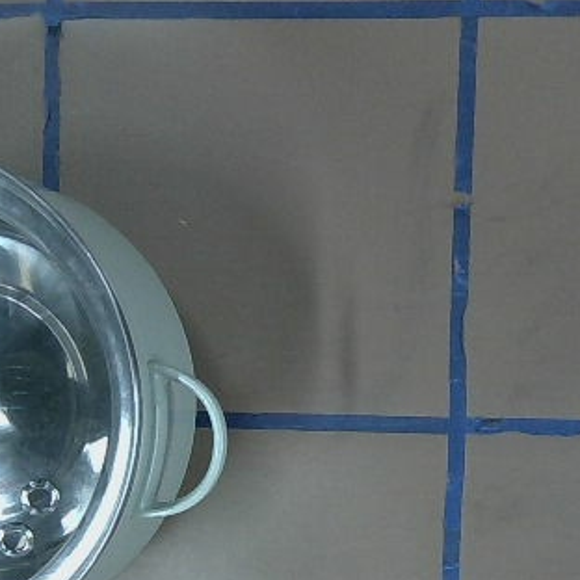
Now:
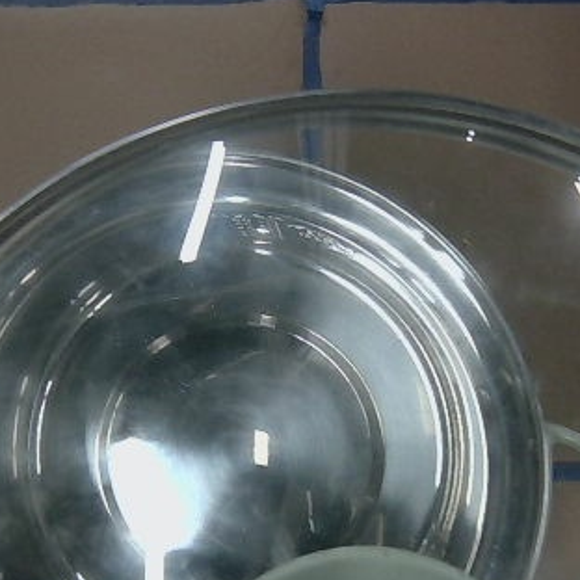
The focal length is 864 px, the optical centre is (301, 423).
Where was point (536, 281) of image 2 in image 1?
[242, 256]
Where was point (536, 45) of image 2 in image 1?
[239, 54]
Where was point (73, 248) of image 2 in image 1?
out of view
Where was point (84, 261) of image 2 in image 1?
out of view
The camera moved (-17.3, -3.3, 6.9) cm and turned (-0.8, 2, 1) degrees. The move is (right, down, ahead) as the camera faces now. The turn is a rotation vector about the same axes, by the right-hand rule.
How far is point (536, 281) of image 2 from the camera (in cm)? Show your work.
Match in image 1: (242, 256)
Lens distortion: small
With the camera's turn undone = (242, 256) rotated by (0.8, -2, -1) degrees = (208, 244)
Parallax in x = 208 - 536 = -328 px
Pixels from centre = 208 - 301 = -93 px
Depth = (focal length · move right - pixels from centre · move ahead) / parallax = (864 · (-17.3) - (-93) · 6.9) / (-328) = (-14947.2 - (-641.7)) / (-328) = -14305.5 / (-328) = 43.6 cm
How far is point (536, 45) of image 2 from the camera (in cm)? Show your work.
Match in image 1: (239, 54)
Lens distortion: small
With the camera's turn undone = (239, 54) rotated by (0.8, -2, -1) degrees = (202, 40)
Parallax in x = 202 - 536 = -334 px
Pixels from centre = 202 - 301 = -99 px
Depth = (focal length · move right - pixels from centre · move ahead) / parallax = (864 · (-17.3) - (-99) · 6.9) / (-334) = (-14947.2 - (-683.1)) / (-334) = -14264.1 / (-334) = 42.7 cm
